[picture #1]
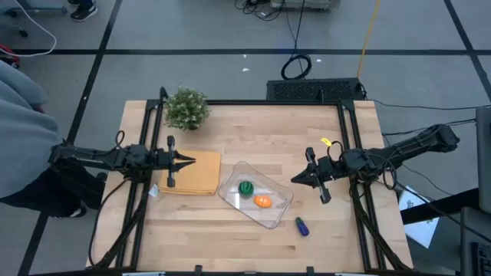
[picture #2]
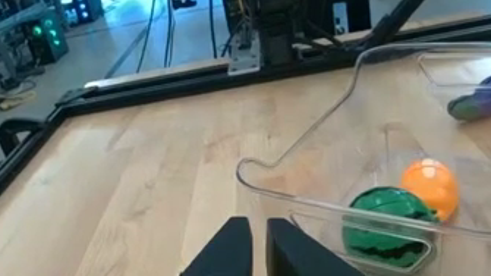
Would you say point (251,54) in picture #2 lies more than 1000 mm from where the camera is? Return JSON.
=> {"answer": false}
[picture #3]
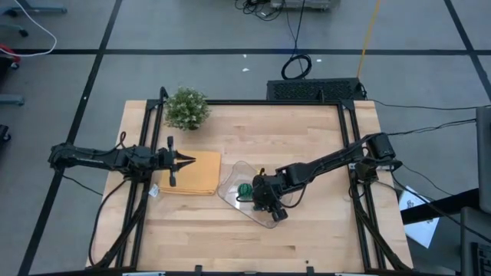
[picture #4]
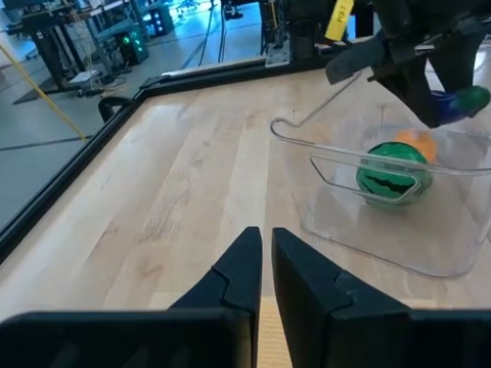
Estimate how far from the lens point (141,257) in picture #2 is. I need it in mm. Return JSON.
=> {"answer_mm": 408}
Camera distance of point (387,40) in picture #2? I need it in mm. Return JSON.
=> {"answer_mm": 734}
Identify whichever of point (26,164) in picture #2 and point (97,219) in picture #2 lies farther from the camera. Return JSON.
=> {"answer": "point (26,164) in picture #2"}
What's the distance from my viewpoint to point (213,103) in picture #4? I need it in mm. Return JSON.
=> {"answer_mm": 651}
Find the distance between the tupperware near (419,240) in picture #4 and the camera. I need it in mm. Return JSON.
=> {"answer_mm": 286}
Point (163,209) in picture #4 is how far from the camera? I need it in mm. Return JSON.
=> {"answer_mm": 395}
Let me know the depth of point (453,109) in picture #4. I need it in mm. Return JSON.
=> {"answer_mm": 310}
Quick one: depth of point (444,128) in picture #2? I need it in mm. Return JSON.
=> {"answer_mm": 515}
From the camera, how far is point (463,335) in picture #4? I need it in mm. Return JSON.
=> {"answer_mm": 36}
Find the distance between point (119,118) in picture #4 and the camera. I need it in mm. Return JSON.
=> {"answer_mm": 652}
